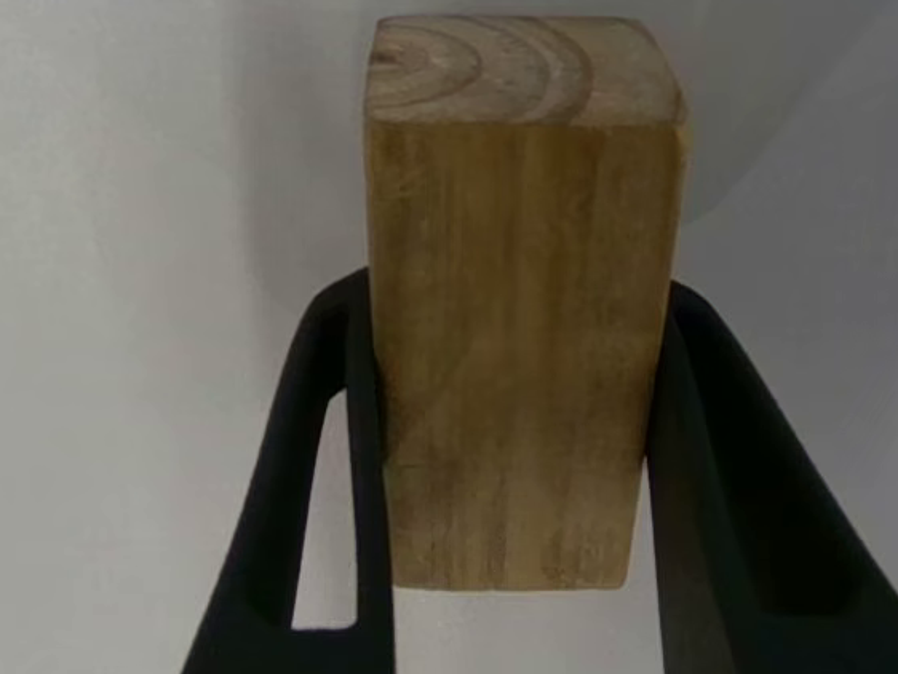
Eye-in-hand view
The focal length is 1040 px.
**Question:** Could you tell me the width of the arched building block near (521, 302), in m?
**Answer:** 0.03 m.

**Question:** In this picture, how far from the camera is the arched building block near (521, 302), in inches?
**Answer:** 4 in.

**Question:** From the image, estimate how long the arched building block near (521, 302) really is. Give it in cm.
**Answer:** 7 cm.

